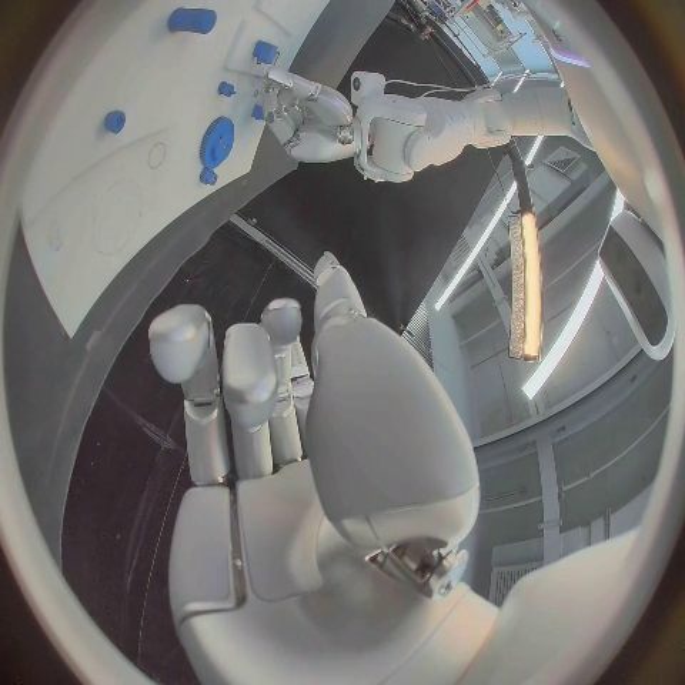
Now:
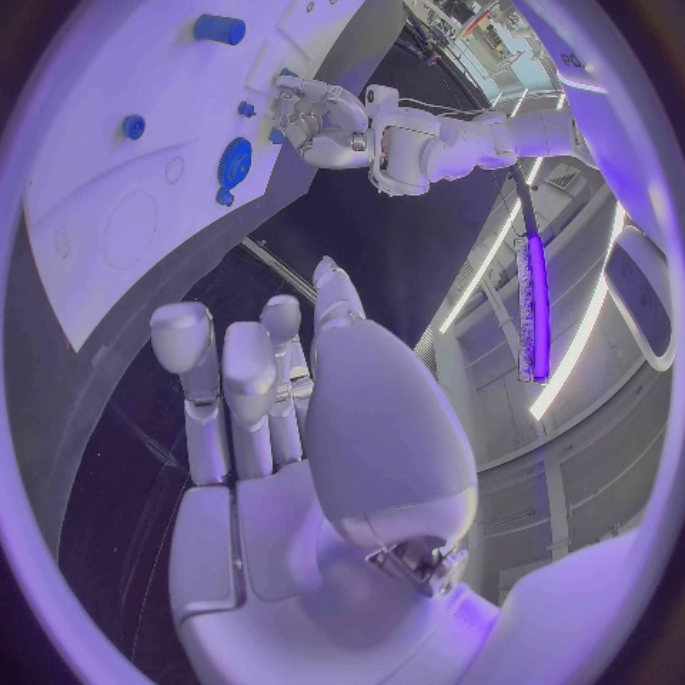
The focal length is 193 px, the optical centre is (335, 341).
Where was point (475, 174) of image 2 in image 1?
[468, 154]
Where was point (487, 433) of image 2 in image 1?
[481, 410]
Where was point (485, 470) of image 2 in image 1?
[479, 446]
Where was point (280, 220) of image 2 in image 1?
[270, 197]
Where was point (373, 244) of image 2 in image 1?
[365, 220]
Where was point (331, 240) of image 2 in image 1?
[322, 216]
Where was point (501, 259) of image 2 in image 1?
[498, 237]
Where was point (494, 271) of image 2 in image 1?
[490, 250]
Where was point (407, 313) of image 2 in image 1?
[401, 286]
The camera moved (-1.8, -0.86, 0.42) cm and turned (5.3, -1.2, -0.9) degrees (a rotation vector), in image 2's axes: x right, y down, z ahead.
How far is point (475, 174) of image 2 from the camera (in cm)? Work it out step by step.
Match in image 1: (468, 154)
Lens distortion: too large to triangulate
Depth ~ 92.5 cm
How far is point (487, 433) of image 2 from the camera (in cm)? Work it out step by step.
Match in image 1: (481, 410)
Lens distortion: too large to triangulate
Depth ~ 192.4 cm
